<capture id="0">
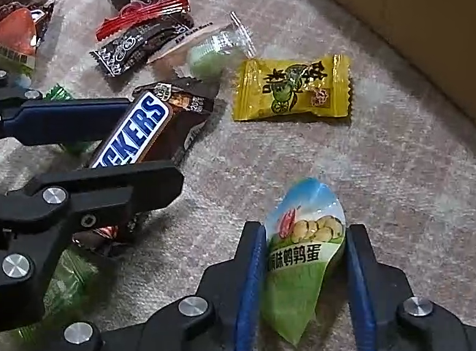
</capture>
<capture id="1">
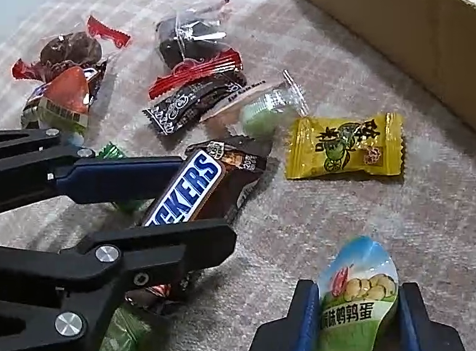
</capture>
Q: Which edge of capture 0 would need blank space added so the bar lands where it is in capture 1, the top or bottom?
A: top
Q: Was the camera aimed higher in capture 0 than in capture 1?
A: no
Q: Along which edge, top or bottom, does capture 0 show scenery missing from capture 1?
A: bottom
